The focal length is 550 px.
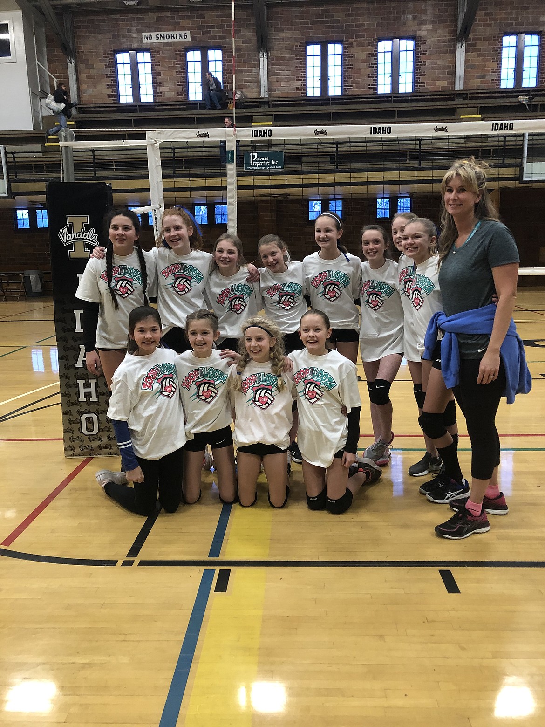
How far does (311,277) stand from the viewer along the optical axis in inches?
129

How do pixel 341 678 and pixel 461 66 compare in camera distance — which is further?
pixel 461 66

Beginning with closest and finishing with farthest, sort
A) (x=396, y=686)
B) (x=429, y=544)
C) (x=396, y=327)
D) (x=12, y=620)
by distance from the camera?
(x=396, y=686) < (x=12, y=620) < (x=429, y=544) < (x=396, y=327)

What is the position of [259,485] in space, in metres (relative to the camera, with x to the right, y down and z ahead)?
(-0.08, 0.71, 3.16)

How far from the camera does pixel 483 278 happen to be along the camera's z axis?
2.24 metres

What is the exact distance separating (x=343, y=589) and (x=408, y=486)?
1082 mm

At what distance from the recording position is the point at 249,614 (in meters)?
2.01

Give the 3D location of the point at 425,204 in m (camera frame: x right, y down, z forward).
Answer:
(3.78, -3.90, 13.47)

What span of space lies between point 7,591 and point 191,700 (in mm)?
1013

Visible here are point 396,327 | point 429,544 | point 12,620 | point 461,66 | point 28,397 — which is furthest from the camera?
point 461,66

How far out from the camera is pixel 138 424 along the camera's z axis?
276cm

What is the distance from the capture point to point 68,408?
3598mm

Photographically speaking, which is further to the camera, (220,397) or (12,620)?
(220,397)

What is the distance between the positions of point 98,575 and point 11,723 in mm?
735

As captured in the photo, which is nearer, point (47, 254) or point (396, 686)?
point (396, 686)

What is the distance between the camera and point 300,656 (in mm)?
1785

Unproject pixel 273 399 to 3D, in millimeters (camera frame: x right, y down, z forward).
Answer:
(6, 182, 2799)

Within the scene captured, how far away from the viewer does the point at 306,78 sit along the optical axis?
14.1m

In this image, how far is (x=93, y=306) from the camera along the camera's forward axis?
10.2 feet

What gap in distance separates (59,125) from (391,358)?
13028mm

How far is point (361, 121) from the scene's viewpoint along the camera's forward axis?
12.8 meters

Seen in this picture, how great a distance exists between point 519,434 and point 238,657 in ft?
9.12

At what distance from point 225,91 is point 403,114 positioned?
4601 millimetres
